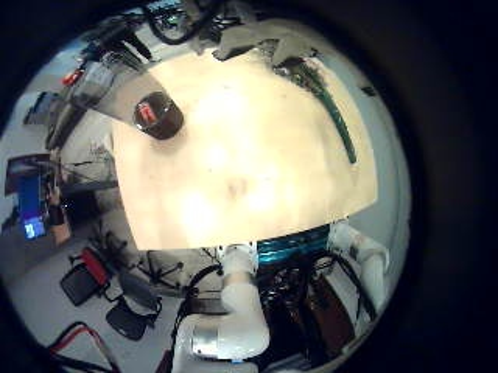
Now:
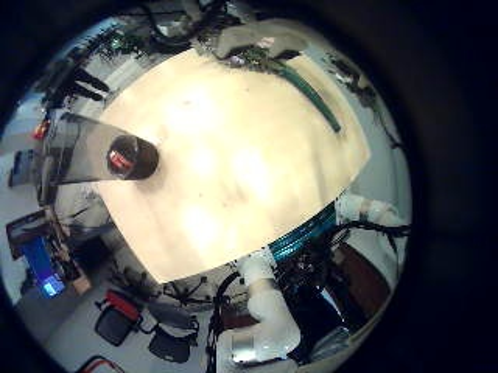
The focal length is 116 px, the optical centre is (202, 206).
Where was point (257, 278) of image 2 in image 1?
[237, 269]
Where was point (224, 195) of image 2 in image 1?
[231, 179]
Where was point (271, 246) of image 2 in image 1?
[258, 245]
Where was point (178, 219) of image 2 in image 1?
[179, 188]
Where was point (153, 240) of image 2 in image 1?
[148, 202]
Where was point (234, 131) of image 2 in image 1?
[259, 125]
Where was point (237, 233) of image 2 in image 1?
[231, 220]
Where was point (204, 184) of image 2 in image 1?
[216, 162]
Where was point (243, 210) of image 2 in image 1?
[244, 199]
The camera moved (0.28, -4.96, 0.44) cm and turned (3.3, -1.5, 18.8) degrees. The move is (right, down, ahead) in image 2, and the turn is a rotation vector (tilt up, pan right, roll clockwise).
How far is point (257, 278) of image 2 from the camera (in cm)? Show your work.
In image 1: (237, 269)
Lens distortion: too large to triangulate
Estimated depth ≈ 27.2 cm
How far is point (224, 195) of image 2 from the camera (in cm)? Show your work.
In image 1: (231, 179)
Lens distortion: small
With the camera's turn undone = (231, 179) rotated by (-3.3, 1.5, -18.8) degrees = (225, 177)
Parallax in y = 177 - 195 = -18 px
Pixels from centre = 177 - 206 = -29 px
Depth = (focal length × move down - pixels from centre × move ahead) / parallax = (116 × (-4.96) - (-29) × 0.44) / (-18) = (-575.36 - (-12.76)) / (-18) = -562.6 / (-18) = 31.3 cm
